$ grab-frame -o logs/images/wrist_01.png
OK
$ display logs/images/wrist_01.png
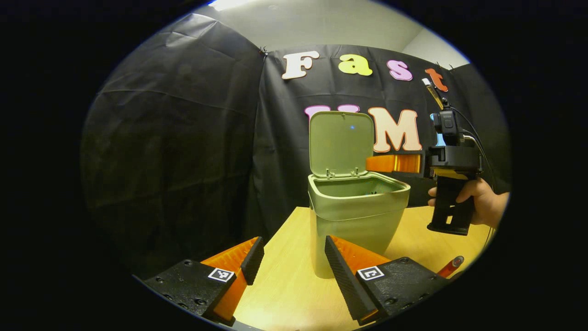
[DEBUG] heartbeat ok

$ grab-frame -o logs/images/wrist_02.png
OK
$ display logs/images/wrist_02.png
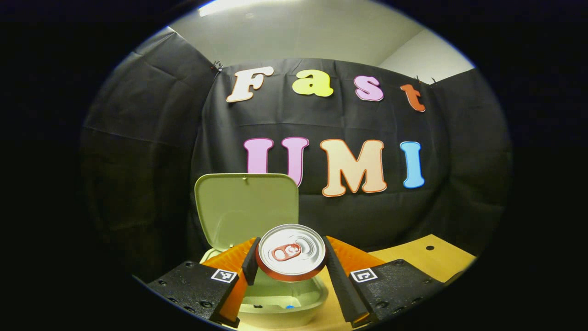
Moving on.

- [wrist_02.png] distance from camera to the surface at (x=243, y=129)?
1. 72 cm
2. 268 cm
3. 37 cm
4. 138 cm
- 1. 72 cm
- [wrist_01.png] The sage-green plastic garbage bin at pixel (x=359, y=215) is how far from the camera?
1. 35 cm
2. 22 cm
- 2. 22 cm
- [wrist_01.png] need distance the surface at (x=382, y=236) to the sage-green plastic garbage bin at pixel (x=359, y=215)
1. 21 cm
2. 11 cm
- 2. 11 cm
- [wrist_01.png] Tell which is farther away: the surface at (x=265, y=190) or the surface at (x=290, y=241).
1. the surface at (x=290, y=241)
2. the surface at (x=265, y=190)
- 2. the surface at (x=265, y=190)
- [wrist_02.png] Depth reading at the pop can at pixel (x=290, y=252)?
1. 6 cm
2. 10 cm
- 2. 10 cm
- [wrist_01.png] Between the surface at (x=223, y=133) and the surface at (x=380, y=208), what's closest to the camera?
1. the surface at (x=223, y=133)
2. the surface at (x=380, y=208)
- 2. the surface at (x=380, y=208)
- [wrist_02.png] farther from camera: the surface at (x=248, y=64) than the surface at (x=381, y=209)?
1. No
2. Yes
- 2. Yes
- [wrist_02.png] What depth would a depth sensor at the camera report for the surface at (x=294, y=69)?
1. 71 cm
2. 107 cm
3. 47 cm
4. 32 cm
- 1. 71 cm
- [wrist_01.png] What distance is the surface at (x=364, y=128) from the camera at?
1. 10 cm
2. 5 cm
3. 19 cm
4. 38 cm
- 4. 38 cm
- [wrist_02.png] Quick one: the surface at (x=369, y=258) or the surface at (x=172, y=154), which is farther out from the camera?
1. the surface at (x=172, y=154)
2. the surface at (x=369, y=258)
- 1. the surface at (x=172, y=154)
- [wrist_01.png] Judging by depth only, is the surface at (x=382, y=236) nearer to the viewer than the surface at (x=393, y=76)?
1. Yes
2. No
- 1. Yes
